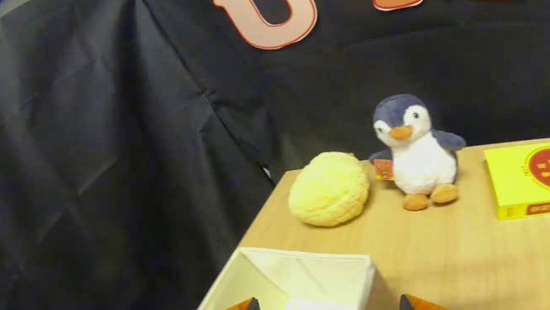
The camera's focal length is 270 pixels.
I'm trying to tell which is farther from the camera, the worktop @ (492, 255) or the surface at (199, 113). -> The surface at (199, 113)
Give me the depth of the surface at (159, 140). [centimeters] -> 95.7 cm
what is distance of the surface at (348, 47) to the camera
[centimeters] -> 66.9 cm
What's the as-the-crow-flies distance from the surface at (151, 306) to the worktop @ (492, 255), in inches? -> 41.2 in
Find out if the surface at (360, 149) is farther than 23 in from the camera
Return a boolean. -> True
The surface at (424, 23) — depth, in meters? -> 0.509 m
